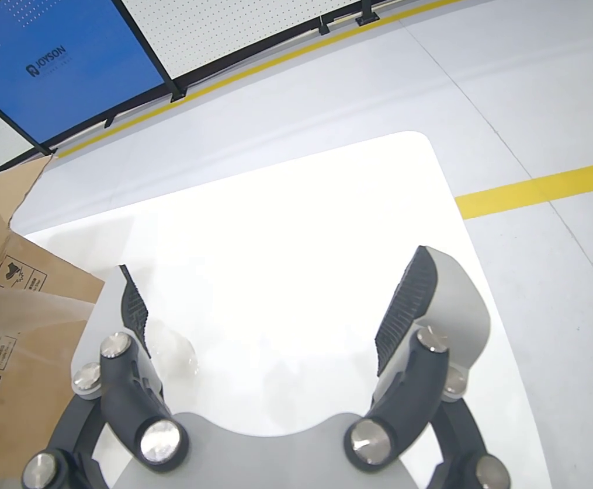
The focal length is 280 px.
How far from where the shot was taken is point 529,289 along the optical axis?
2.525ft

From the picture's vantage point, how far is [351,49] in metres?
1.745

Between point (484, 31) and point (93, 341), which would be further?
point (484, 31)

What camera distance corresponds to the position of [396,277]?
293mm

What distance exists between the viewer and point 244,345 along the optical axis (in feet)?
0.992

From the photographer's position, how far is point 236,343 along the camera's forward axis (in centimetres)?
30.6

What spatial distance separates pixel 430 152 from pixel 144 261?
1.398ft

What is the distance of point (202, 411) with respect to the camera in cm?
28.1

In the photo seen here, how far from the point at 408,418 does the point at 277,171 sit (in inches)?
15.30

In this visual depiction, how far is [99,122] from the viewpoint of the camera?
7.605 ft

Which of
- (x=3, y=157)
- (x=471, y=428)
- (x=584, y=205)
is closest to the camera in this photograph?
(x=471, y=428)

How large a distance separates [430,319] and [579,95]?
1.622 m

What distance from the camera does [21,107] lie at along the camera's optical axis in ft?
6.771

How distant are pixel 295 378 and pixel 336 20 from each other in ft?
7.532

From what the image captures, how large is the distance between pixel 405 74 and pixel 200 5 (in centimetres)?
140.6

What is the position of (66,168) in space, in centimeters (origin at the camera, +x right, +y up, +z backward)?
(-184.3, 58.5, -210.5)

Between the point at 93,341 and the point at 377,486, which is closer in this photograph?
the point at 377,486

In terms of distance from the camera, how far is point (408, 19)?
174.3 cm

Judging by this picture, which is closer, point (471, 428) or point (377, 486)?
point (377, 486)

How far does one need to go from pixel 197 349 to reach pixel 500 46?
1.904m

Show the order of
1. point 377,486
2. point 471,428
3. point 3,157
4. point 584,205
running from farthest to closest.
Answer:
point 3,157, point 584,205, point 471,428, point 377,486

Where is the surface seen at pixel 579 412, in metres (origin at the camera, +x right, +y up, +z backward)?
(0.612, -0.366, -0.600)

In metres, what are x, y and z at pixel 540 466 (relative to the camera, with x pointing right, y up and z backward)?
(0.171, -0.156, -0.194)
